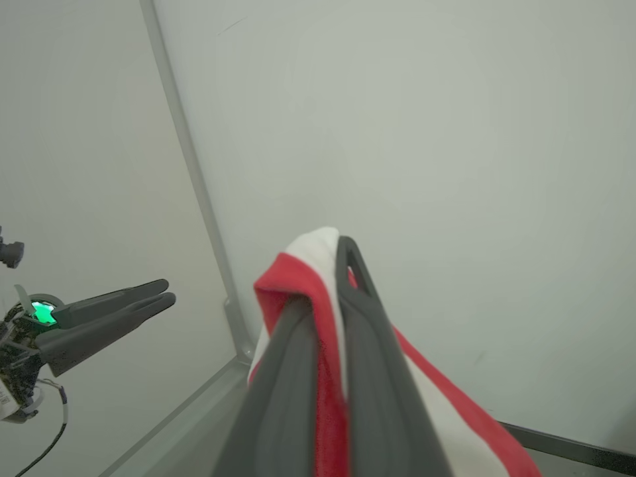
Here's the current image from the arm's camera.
| the spot at pixel (105, 38) depth (from camera) | 59 centimeters |
| depth to the spot at pixel (119, 354) | 63 centimeters |
| true distance the spot at pixel (220, 17) to the spot at pixel (480, 101) | 49 centimeters |
| nearest to cam (the spot at pixel (480, 101)|the spot at pixel (220, 17)) | The spot at pixel (480, 101) |
| the spot at pixel (591, 315)/the spot at pixel (223, 269) farther from lens | The spot at pixel (223, 269) |
| the spot at pixel (440, 26) camera depth | 43 centimeters |
